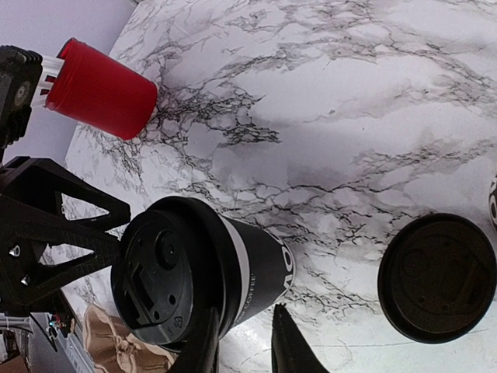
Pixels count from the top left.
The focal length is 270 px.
If the gripper picked up the black lid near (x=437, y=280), would it bring it closer to the camera or farther from the camera to place it at the red cup near (x=95, y=91)?
farther
Horizontally in the photo, is the path from the black lid to the black cup near (x=194, y=259) to the right or to the left?
left
What depth direction, closer to the camera or farther from it, takes the red cup near (x=95, y=91) to the black cup near (x=194, y=259)?
closer
Tell me whether the black lid is left or right of the red cup near (x=95, y=91) in the image.
right
Take the red cup near (x=95, y=91) as the reference point: in the frame, is the black lid up or down from it?
down
Picture-wise, does getting the black cup near (x=194, y=259) to the red cup near (x=95, y=91) require moving it down or up?
up
